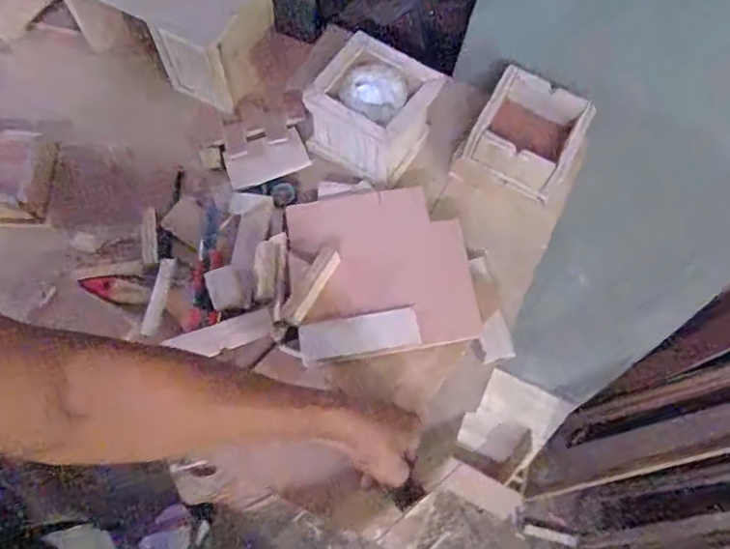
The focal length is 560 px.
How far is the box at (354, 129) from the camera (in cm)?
63.5
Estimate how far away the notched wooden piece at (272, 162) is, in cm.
66.7
